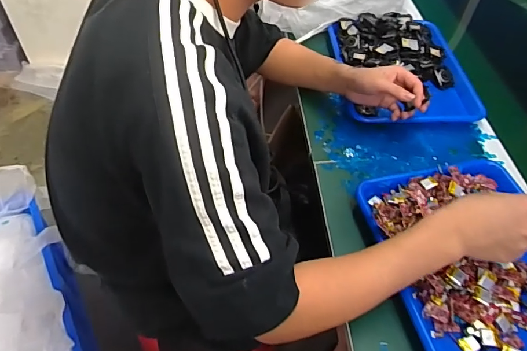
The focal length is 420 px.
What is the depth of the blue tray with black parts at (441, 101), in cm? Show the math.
Opposite edges: (345, 108), (485, 108)
True size ≈ 28.2 cm
Size in pixels = 485 − 345 = 140 px
Distance = focal length × true size / size in pixels = 420 × 28.2 / 140 = 84.6 cm
